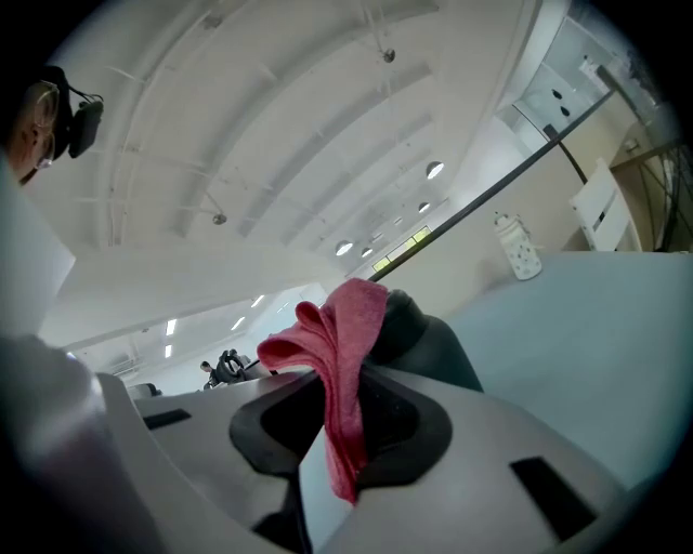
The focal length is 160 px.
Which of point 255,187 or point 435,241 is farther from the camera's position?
point 255,187

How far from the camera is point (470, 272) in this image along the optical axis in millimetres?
458

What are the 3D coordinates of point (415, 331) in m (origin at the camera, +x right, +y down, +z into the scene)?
(0.066, 0.047, 0.147)

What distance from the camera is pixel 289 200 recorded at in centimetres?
332.8

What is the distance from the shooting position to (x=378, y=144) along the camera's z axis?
3185 mm

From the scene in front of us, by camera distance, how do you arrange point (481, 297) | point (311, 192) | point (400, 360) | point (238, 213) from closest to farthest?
point (400, 360) < point (481, 297) < point (238, 213) < point (311, 192)

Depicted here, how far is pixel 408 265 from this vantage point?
0.525 metres

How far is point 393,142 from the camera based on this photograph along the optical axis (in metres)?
3.253

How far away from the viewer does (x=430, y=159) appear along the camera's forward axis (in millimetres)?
4084

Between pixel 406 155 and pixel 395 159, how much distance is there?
38.8cm

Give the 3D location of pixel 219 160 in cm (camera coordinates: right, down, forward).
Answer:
(-175.3, -169.9, 160.6)

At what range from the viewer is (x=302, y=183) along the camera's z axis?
312.7 centimetres

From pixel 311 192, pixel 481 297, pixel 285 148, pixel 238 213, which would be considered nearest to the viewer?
pixel 481 297

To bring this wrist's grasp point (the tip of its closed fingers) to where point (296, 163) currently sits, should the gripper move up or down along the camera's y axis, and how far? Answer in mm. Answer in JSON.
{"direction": "up", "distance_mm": 2329}

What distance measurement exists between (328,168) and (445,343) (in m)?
4.002

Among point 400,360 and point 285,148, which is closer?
point 400,360

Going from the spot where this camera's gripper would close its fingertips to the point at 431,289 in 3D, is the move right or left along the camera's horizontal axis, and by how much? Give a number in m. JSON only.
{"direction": "right", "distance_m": 0.291}

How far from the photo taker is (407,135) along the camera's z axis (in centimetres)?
311.0

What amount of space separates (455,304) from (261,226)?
400.7 centimetres

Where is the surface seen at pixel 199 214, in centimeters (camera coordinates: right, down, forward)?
(-247.0, -115.8, 209.9)

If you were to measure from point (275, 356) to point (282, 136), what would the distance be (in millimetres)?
3193

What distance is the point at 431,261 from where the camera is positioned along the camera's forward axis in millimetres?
498

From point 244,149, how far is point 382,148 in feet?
10.378

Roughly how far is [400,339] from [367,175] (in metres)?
4.575

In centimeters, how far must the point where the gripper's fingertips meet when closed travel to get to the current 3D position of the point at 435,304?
50.7

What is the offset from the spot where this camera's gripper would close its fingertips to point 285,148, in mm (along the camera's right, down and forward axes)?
(-1025, -2347, 2125)
